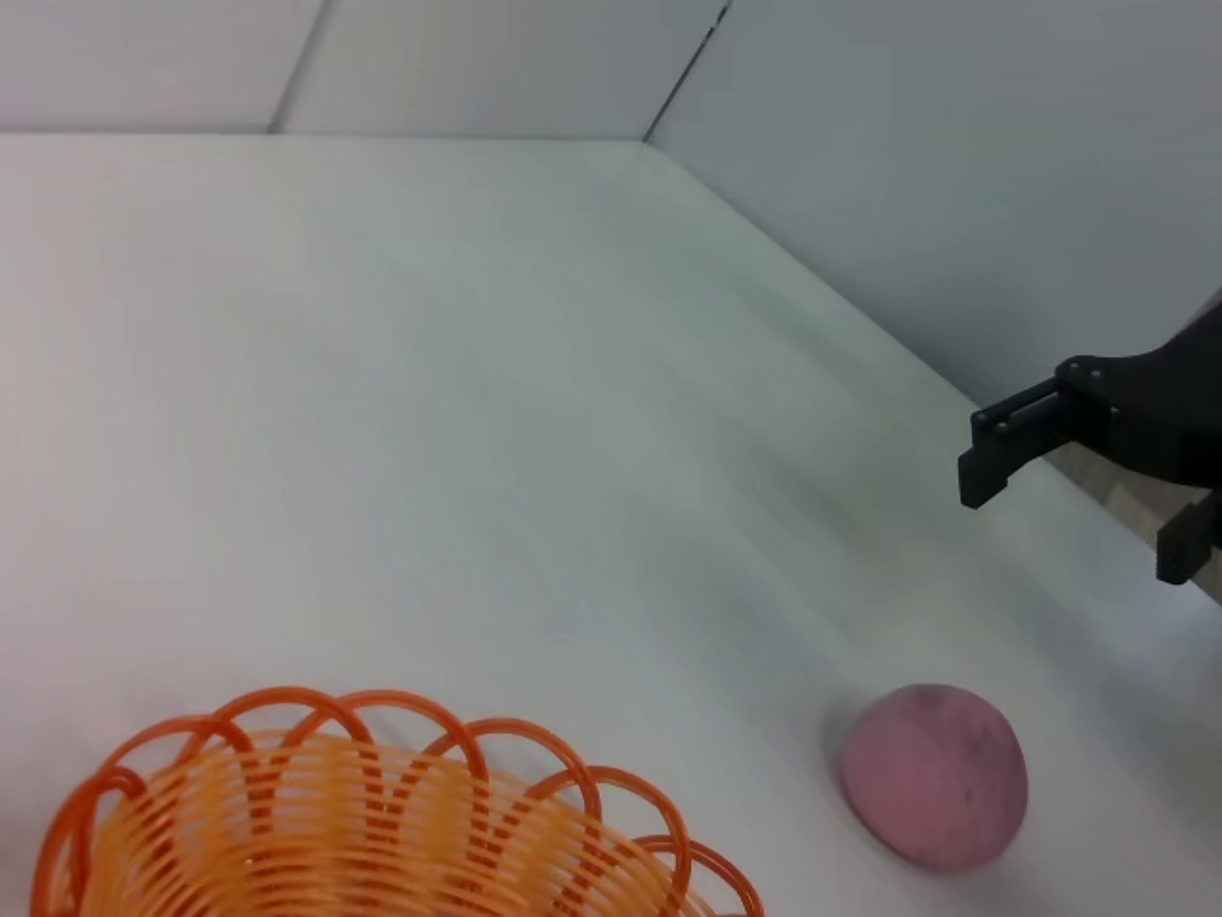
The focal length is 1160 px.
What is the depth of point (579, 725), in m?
0.38
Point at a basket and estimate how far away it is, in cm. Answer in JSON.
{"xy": [365, 812], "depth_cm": 28.6}
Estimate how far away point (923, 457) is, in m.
0.70
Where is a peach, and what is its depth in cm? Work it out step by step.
Pixel: (934, 776)
Edges: (886, 845), (988, 702)
Apparent size = sqrt((988 - 886)^2 + (845 - 702)^2) = 176 px
True size ≈ 6.2 cm
Depth = focal length * true size / apparent size = 1160 * 6.2 / 176 = 40.9 cm
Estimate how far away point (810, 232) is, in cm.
84.9
